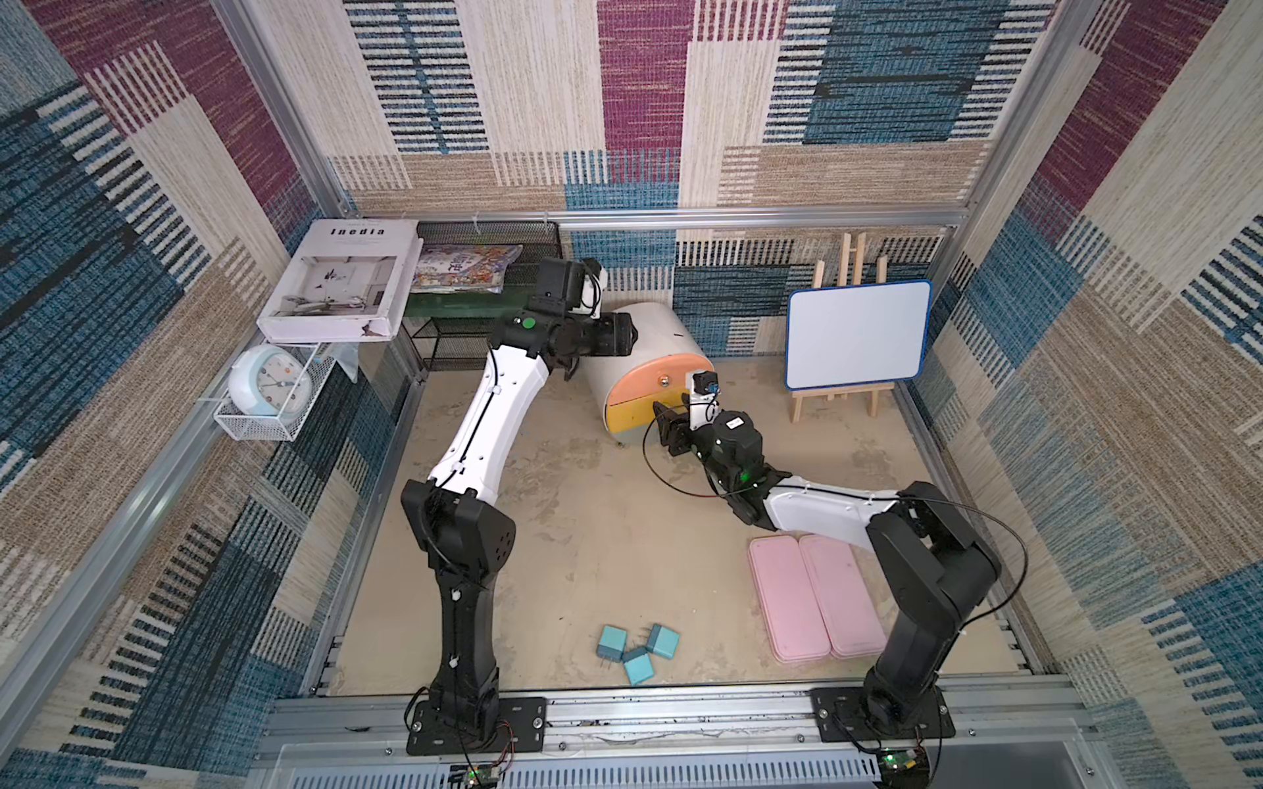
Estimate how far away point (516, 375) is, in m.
0.571
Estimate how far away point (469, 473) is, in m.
0.523
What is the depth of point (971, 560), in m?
0.498
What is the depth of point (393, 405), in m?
1.175
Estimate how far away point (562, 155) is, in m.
0.877
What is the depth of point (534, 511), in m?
0.984
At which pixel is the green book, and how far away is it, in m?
(529, 303), 0.649 m
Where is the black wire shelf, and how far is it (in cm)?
(433, 342), 116.8 cm
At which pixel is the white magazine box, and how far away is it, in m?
(356, 274), 0.775 m
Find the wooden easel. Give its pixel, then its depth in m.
(859, 240), 0.971 m
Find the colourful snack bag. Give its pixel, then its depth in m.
(441, 267), 0.857 m
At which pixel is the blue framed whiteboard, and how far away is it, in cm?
(870, 331), 102.4 cm
